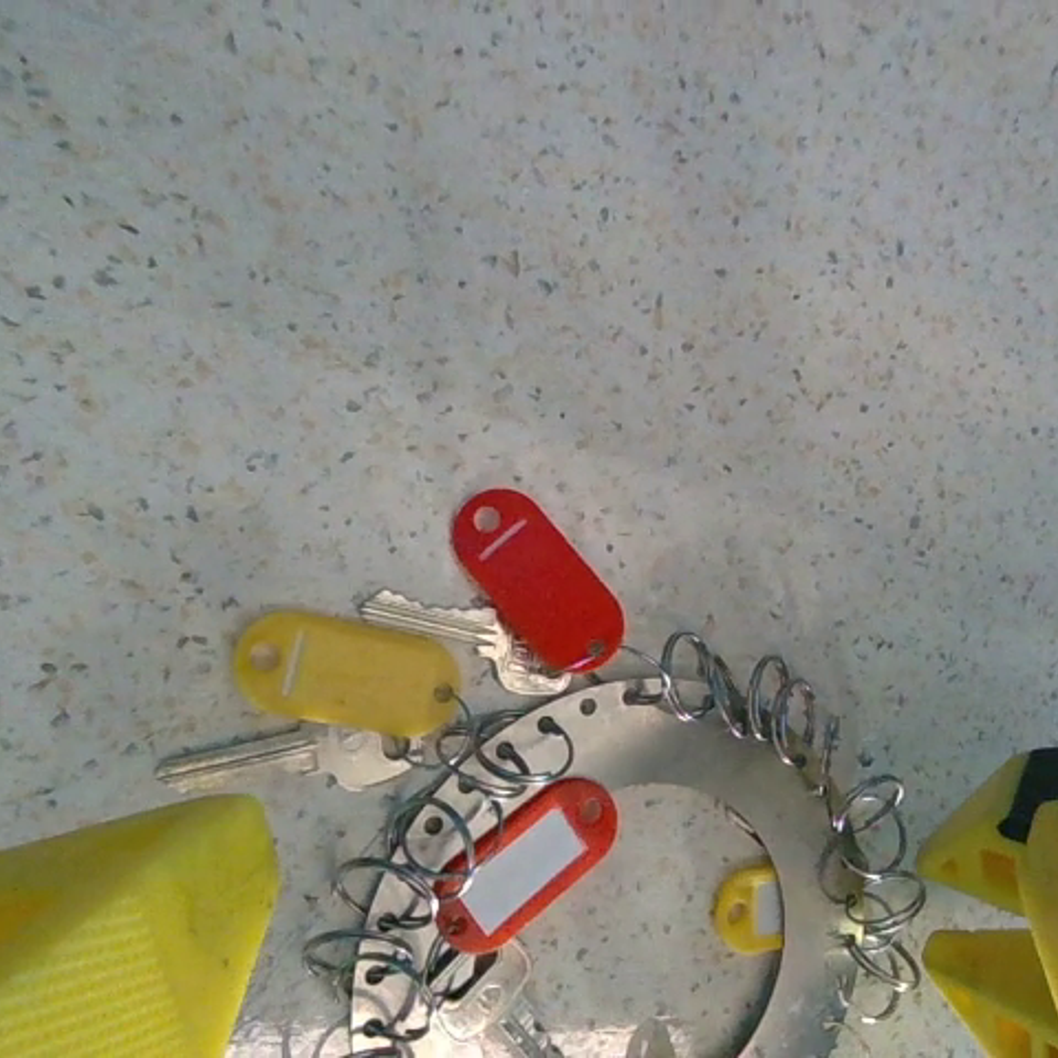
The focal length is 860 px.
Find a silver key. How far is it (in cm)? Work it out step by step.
Pixel: (474, 627)
Edges: (380, 591), (568, 683)
Span in pixels = √((568 - 380)² + (683 - 591)²) = 209 px
True span ≈ 5.0 cm
Distance from the camera = focal length · true span / span in pixels = 860 · 5.0 / 209 = 20.6 cm
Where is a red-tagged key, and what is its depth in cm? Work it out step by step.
Pixel: (549, 596)
Edges: (468, 500), (602, 662)
Span in pixels = √((602 - 468)² + (662 - 500)²) = 210 px
True span ≈ 4.9 cm
Distance from the camera = focal length · true span / span in pixels = 860 · 4.9 / 210 = 20.1 cm
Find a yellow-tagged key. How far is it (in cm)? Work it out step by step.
Pixel: (309, 666)
Edges: (237, 652), (451, 695)
Span in pixels = √((451 - 237)² + (695 - 652)²) = 218 px
True span ≈ 4.6 cm
Distance from the camera = focal length · true span / span in pixels = 860 · 4.6 / 218 = 18.1 cm
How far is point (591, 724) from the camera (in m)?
0.215
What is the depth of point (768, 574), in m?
0.239
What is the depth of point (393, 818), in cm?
19.3
